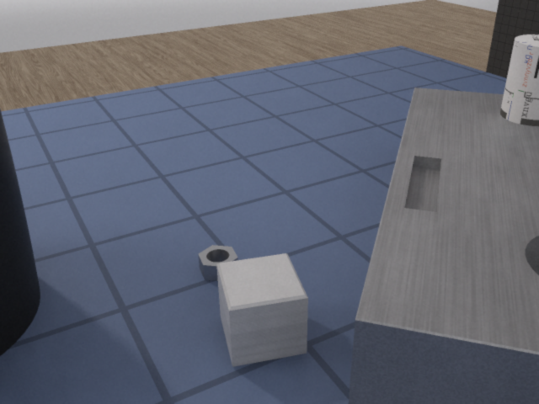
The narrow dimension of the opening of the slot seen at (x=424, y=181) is 0.012 m.
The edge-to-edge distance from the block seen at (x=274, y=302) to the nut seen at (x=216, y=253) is 0.023 m.
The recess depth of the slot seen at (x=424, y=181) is 0.005 m.
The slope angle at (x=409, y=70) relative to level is 0 deg.
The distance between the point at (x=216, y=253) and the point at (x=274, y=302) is 0.070 m.
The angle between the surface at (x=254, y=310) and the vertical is 1 deg.
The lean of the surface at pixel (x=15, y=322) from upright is 4 deg.
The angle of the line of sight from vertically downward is 61 deg.
